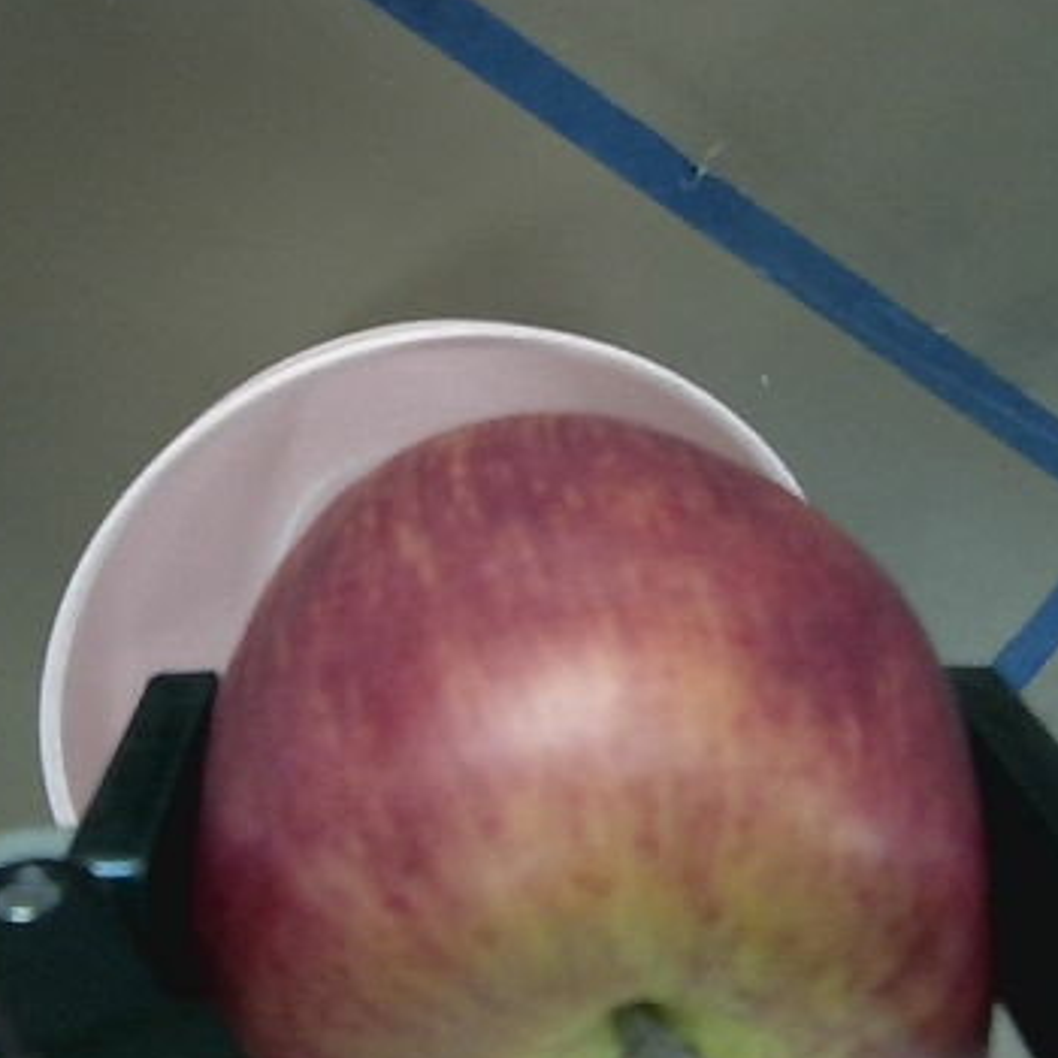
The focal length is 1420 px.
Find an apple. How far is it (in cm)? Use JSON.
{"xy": [593, 799], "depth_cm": 11.2}
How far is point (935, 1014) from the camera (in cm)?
11.5
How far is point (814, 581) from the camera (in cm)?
13.0
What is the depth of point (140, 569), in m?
0.208
